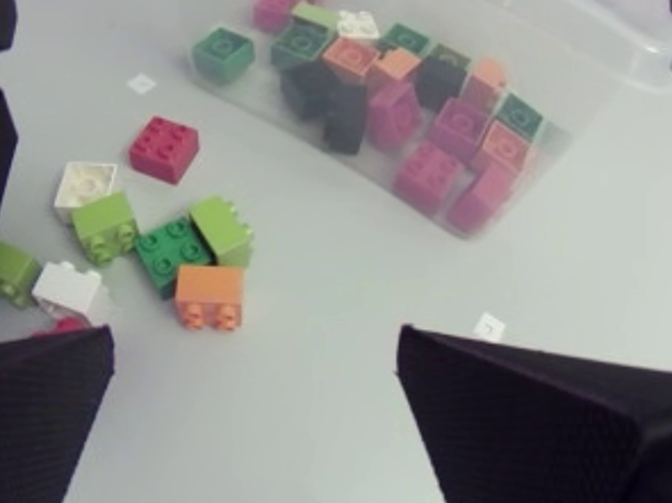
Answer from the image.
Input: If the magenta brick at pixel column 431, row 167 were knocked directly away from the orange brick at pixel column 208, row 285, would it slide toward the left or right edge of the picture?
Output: Right
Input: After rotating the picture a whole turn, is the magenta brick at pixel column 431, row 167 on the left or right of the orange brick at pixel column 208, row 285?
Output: Right
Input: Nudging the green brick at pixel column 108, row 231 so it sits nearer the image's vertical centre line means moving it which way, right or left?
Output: Right
